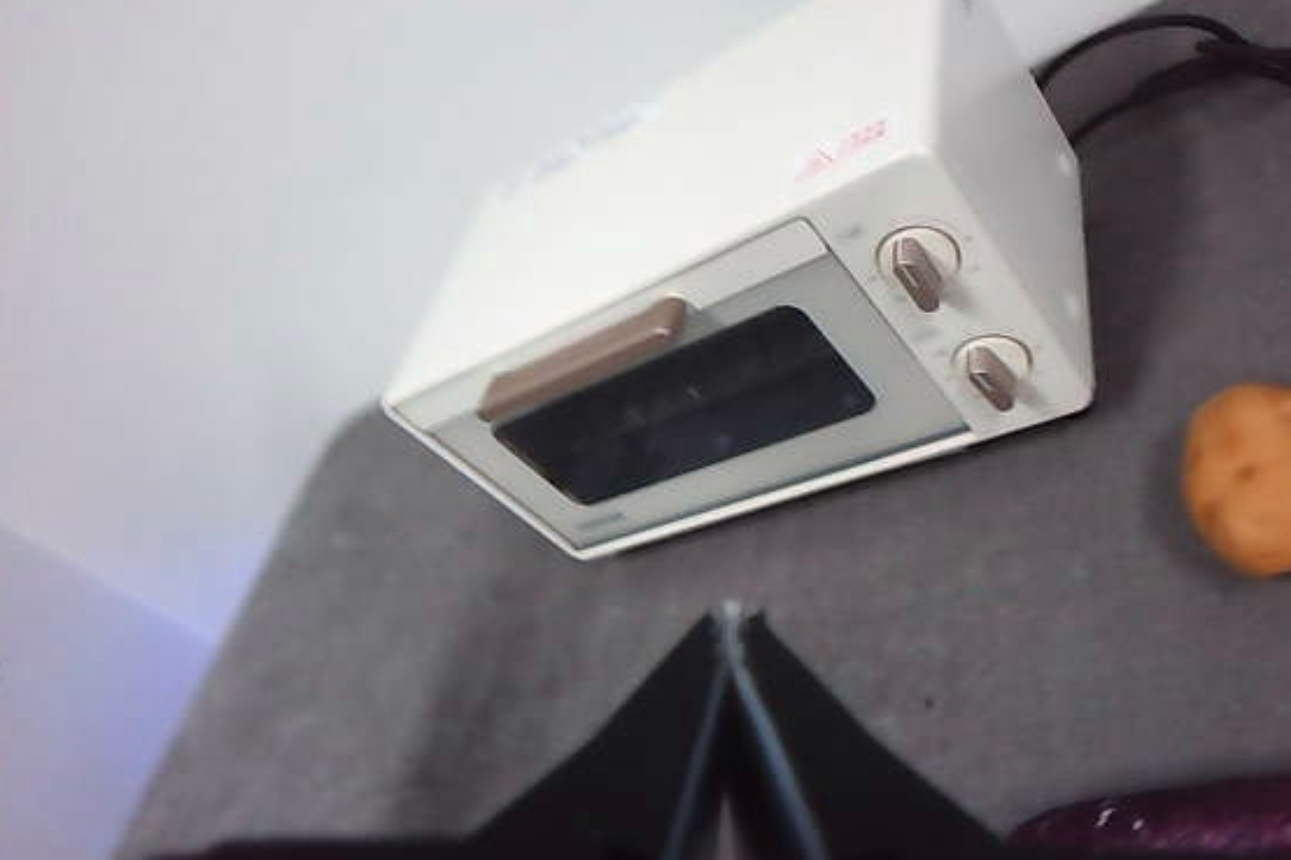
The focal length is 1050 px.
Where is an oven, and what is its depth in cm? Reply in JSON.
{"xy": [756, 308], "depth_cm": 51.4}
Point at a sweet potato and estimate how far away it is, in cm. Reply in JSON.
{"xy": [1271, 483], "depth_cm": 42.1}
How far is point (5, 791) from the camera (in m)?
1.39
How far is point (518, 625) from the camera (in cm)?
75.9
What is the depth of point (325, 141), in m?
0.94
